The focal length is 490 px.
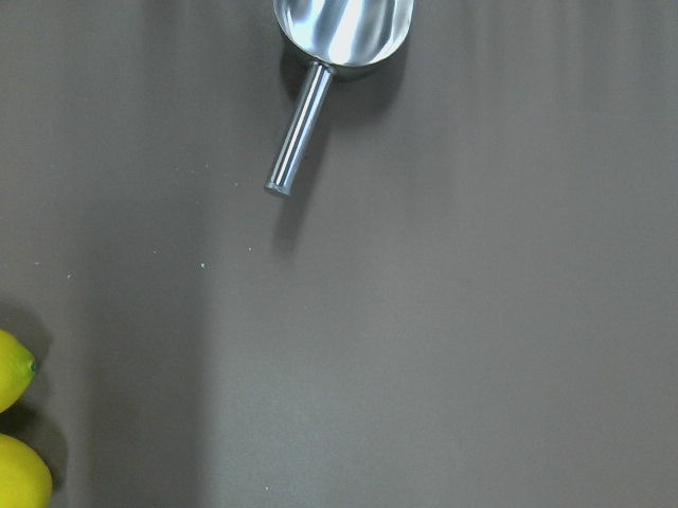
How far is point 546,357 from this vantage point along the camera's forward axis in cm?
38.5

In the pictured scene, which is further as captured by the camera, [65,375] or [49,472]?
[65,375]

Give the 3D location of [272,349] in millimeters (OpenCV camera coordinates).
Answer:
(-51, 74, 370)

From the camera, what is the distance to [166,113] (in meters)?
0.37

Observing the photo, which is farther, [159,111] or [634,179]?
[634,179]

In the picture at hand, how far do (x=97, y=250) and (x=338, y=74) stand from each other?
21.6 centimetres

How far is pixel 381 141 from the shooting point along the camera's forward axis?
37.8 cm

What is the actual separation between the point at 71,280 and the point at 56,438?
0.380 feet

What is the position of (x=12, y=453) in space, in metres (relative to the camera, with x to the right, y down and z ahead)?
(-0.214, 0.131, 0.317)

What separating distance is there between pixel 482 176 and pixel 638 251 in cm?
14.1

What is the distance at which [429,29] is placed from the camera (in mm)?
382

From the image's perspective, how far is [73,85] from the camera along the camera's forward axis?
1.187ft

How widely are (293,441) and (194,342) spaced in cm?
10.6

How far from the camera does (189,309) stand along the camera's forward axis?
14.39 inches

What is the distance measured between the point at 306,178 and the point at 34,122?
204 millimetres

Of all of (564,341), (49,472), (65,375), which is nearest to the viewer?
(49,472)

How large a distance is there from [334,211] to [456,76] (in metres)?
0.14

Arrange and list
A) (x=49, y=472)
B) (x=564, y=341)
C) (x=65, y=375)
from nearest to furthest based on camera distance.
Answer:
(x=49, y=472) < (x=65, y=375) < (x=564, y=341)

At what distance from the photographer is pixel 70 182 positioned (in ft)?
1.18

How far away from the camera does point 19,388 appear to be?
1.064 feet

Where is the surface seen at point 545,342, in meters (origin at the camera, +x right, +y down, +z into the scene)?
(0.161, 0.071, 0.385)

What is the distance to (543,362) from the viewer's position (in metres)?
0.39

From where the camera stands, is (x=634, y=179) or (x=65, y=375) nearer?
(x=65, y=375)
